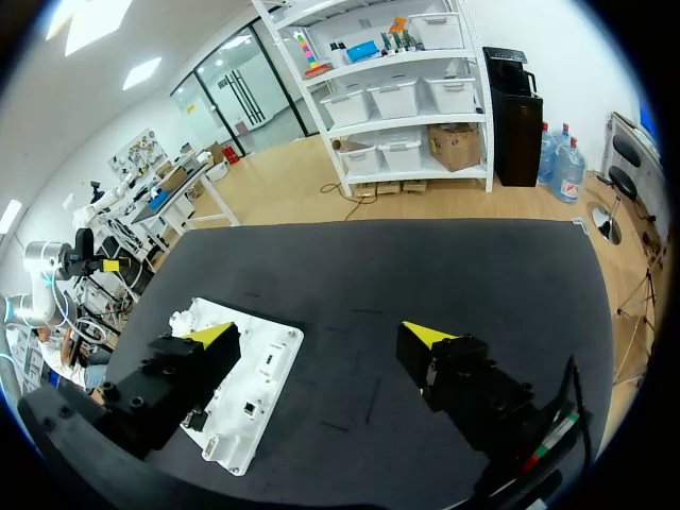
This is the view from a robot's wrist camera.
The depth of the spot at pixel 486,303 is 23 cm.
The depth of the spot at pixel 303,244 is 44 cm.
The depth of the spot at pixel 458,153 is 114 cm.
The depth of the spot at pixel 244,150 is 338 cm.
